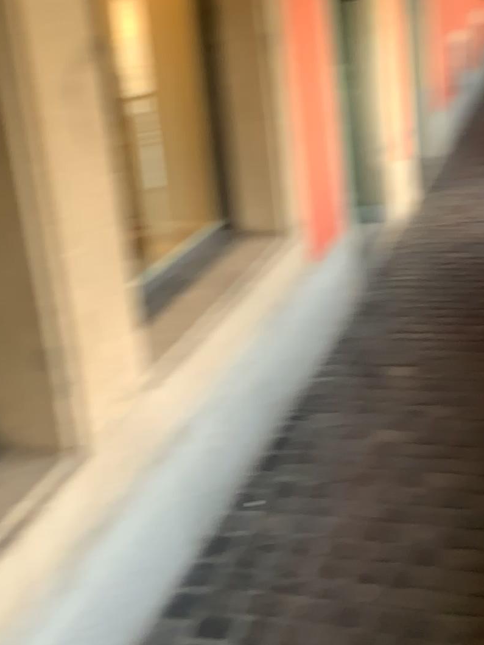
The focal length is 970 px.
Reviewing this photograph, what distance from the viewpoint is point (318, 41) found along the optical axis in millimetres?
3517

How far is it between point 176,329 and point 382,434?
0.80m

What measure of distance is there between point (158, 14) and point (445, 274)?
1.83 metres

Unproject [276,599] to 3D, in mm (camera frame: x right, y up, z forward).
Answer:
(85, -643, 2337)

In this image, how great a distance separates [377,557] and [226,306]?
2.71 ft

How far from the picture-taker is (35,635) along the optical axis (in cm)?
187

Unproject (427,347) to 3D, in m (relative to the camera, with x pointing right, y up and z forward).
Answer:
(0.70, -0.10, 3.62)

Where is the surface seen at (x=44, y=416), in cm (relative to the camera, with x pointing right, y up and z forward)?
(-40, -19, 204)

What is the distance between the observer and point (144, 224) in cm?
351

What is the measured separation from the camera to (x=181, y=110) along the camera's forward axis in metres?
3.44

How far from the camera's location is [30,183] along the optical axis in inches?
73.4

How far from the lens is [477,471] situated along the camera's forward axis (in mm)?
2755

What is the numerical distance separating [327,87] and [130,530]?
208 cm

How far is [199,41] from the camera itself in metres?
3.32

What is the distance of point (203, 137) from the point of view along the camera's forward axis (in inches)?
136

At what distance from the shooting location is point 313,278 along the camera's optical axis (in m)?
3.56
